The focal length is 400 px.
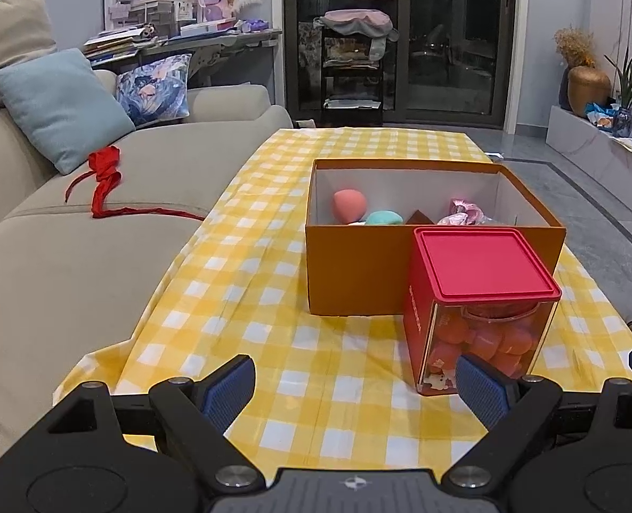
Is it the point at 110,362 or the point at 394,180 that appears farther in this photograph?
the point at 394,180

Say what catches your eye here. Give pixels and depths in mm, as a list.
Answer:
- red ribbon (105,177): 824 mm
- pale blue cushion (63,108): 953 mm
- beige sofa (33,273): 545 mm
- tablecloth (268,337): 424 mm

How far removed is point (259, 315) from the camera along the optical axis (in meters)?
0.454

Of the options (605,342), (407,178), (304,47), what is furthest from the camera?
(304,47)

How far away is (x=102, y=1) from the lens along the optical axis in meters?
1.436

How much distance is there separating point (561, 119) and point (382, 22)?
1.352 metres

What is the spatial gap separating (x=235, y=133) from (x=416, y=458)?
3.526 feet

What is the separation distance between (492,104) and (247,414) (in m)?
3.020

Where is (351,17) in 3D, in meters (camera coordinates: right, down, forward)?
(0.188, -1.493, 2.161)

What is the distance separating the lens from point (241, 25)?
218.8 centimetres

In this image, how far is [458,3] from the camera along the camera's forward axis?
2.331 meters

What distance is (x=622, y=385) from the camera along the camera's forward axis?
76 millimetres

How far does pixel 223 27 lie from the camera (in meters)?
1.455

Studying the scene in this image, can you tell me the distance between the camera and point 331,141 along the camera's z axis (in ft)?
3.356

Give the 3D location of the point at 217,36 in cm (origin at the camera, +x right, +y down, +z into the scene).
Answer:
(-42.7, -90.9, 143.8)

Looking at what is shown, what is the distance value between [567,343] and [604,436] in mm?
392

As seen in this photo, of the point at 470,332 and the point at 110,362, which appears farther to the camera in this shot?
the point at 110,362

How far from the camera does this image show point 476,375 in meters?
0.115
